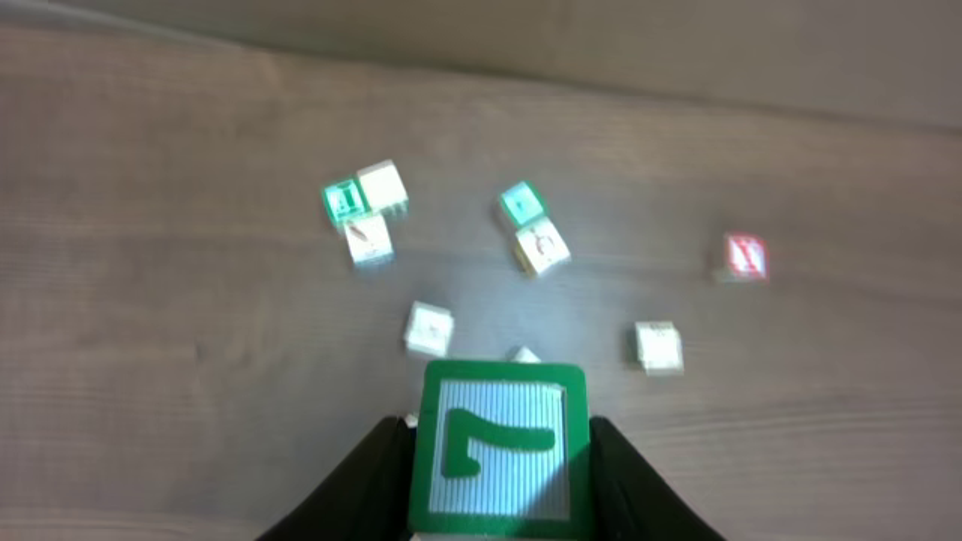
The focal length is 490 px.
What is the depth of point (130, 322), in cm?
36.9
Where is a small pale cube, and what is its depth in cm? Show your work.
Position in the image: (432, 322)
Edges: (423, 353), (435, 306)
Apparent size = sqrt((435 - 423)^2 + (353 - 306)^2) = 49 px
Real size: about 3.5 cm
Depth = focal length * real size / apparent size = 490 * 3.5 / 49 = 35.0 cm
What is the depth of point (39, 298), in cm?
36.6
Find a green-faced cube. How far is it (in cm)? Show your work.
Position in the image: (522, 205)
Edges: (502, 216), (540, 195)
Apparent size = sqrt((540 - 502)^2 + (216 - 195)^2) = 43 px
Real size: about 3.5 cm
Depth = focal length * real size / apparent size = 490 * 3.5 / 43 = 39.9 cm
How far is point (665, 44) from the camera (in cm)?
38.2
